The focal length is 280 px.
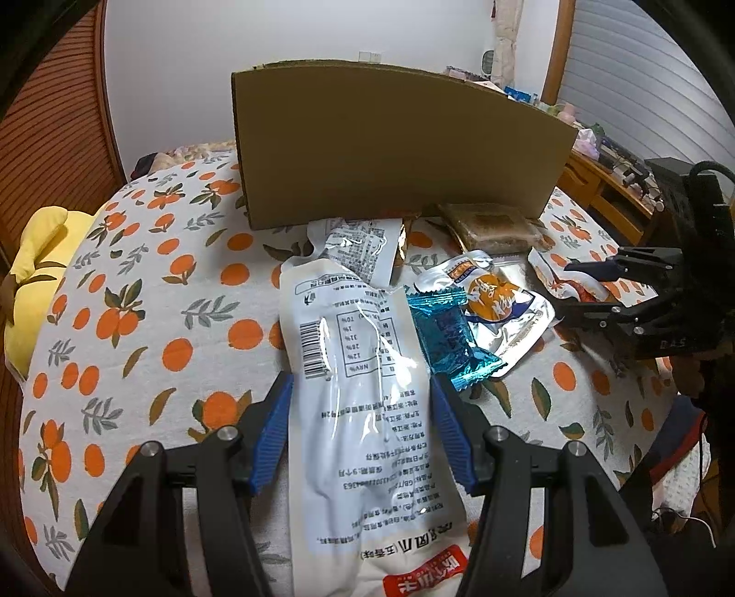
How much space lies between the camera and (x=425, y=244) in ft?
0.688

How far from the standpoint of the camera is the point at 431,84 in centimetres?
13.7

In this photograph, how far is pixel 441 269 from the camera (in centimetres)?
18.1

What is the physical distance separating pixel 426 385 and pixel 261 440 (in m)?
0.069

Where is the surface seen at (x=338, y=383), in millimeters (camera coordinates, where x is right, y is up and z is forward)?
(-10, -31, 108)

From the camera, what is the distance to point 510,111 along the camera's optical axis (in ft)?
0.522

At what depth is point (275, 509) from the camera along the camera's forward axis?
0.090m

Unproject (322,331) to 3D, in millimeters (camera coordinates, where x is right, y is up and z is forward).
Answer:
(-18, -11, 119)

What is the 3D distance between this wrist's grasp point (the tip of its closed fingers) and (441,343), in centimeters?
4.4

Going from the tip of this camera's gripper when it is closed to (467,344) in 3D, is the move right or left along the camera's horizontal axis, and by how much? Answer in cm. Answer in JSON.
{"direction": "right", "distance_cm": 5.3}

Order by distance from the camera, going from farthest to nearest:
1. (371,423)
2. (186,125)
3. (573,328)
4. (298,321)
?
(186,125) > (573,328) > (298,321) > (371,423)

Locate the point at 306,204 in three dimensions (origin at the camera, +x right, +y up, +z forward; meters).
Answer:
(-0.044, 0.074, 0.196)

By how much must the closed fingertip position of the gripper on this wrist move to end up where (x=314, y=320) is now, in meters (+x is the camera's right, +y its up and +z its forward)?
(-0.022, 0.028, -0.008)

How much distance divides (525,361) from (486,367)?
4.4 centimetres

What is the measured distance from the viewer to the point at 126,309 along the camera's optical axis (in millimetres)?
141

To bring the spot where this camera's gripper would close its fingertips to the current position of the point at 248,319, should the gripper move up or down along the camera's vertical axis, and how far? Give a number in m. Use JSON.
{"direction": "up", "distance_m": 0.027}

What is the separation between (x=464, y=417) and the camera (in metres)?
0.086

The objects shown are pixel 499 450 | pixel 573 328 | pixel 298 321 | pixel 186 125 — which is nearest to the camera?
pixel 499 450

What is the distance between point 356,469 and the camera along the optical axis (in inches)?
3.57

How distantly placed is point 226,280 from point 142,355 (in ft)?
0.241

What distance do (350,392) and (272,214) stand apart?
0.149m

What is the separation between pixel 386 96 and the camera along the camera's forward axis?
0.141 meters

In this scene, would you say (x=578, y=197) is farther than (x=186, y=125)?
No

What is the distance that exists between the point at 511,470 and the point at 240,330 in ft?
0.462

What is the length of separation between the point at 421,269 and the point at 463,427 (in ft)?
0.417

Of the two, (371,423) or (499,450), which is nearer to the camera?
(499,450)

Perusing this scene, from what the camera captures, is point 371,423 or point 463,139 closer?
point 371,423
